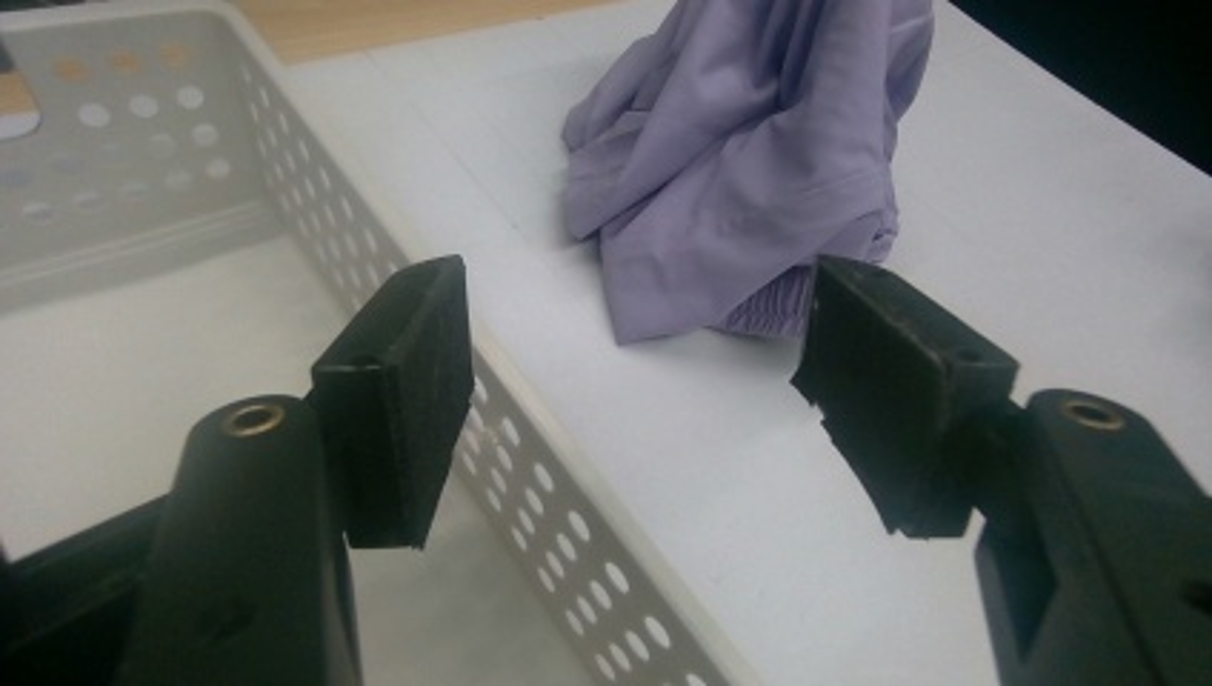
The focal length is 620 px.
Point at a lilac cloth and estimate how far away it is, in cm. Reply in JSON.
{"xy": [730, 135], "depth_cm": 27.8}
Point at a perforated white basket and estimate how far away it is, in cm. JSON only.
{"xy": [175, 161], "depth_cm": 23.4}
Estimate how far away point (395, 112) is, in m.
0.324
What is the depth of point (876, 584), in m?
0.232
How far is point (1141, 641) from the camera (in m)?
0.047
